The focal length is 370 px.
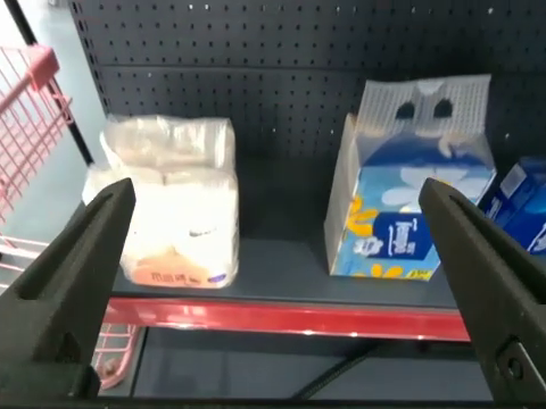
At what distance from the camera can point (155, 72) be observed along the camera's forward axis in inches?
20.42

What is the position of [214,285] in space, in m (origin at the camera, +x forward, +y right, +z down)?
(0.455, -0.073, 0.100)

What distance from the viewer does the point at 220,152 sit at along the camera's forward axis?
1.351 ft

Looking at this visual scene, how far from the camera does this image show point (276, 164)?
616 millimetres

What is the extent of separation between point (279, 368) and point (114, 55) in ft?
2.130

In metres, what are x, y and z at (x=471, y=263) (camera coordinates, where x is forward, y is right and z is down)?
(0.102, 0.052, 0.016)

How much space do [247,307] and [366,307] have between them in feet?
0.473

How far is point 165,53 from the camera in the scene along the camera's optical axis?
0.500 meters

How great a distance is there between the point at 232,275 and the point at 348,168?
19.1cm

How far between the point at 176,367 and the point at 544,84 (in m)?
0.791

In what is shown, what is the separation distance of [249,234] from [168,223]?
164 mm

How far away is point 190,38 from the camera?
0.485 m

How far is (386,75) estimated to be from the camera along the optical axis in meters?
0.526

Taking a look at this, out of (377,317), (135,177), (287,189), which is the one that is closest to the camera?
(135,177)

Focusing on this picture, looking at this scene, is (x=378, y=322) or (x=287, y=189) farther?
(x=287, y=189)

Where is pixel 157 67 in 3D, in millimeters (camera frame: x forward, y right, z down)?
(516, -164, -194)

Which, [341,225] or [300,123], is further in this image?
[300,123]

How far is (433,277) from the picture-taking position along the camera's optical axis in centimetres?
48.8

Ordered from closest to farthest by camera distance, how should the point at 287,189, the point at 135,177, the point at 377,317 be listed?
the point at 135,177
the point at 377,317
the point at 287,189

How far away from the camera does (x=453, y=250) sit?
11.2 centimetres

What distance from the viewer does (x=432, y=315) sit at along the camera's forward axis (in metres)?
0.462

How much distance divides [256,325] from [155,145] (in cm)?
24.9

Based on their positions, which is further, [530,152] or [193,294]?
[530,152]
